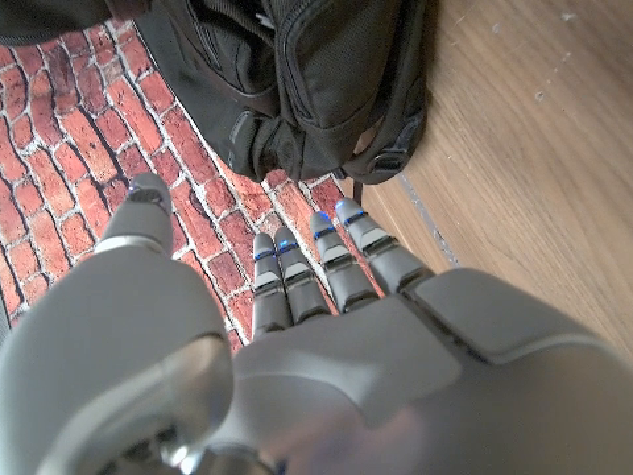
- distance camera to the surface at (x=90, y=82): 689 mm.
- depth at the surface at (x=52, y=95): 686 mm.
- which nearer the surface at (x=34, y=128) vs the surface at (x=495, y=128): The surface at (x=495, y=128).
- depth diff the surface at (x=65, y=186) - the surface at (x=245, y=122): 382 mm.
- the surface at (x=65, y=186) / the surface at (x=90, y=82) distance: 258 mm.
- the surface at (x=143, y=112) distance to camera: 666 mm.
- the surface at (x=34, y=128) / the surface at (x=245, y=122) distance: 773 mm.
